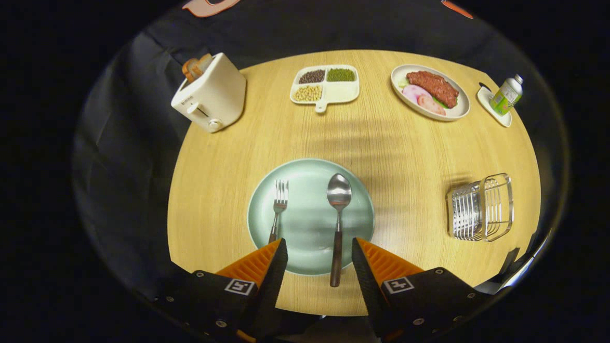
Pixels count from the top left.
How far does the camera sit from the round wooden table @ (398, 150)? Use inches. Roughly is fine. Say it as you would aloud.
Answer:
Eleven inches
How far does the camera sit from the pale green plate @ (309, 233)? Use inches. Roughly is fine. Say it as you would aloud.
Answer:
Ten inches
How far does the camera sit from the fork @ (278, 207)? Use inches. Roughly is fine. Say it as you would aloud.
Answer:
Eleven inches
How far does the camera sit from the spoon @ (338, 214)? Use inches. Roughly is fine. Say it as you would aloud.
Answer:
Ten inches
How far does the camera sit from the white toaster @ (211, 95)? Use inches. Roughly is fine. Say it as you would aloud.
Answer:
Eleven inches
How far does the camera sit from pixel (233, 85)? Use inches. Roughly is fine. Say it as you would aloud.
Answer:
Fifteen inches
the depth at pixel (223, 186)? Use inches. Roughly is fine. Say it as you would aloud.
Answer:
Fourteen inches
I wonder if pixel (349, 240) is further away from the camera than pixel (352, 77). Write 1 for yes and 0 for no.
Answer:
0
